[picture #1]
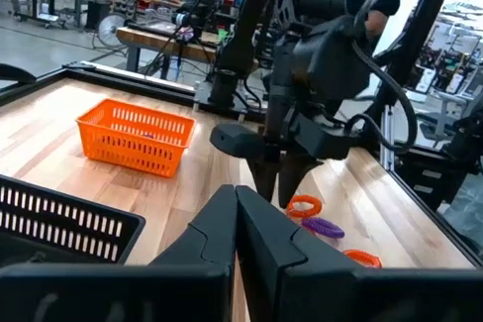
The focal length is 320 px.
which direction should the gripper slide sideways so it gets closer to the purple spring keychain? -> Right
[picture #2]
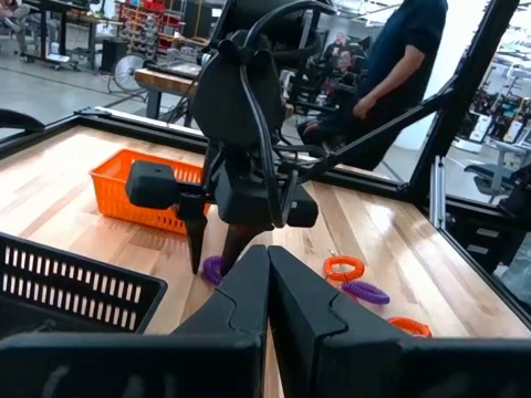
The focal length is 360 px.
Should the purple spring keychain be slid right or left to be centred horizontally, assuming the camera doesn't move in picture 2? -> Left
